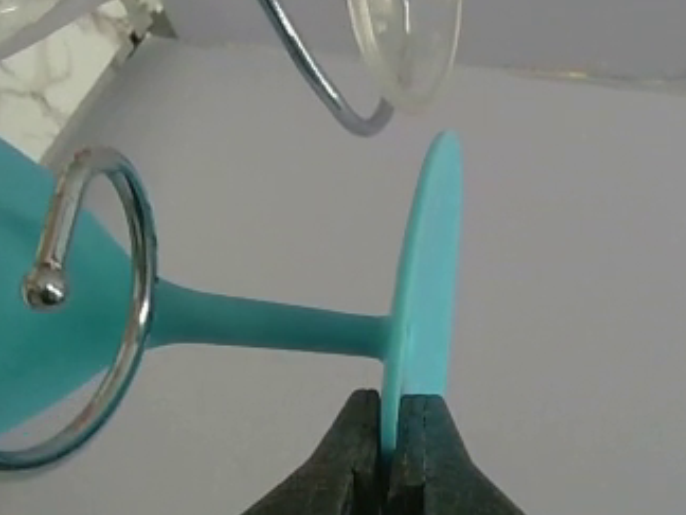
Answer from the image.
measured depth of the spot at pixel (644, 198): 49.9 centimeters
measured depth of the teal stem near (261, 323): 15.2 centimeters
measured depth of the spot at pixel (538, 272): 48.6 centimeters
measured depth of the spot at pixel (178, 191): 59.4 centimeters
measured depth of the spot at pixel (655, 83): 54.2 centimeters
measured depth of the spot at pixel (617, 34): 52.8 centimeters
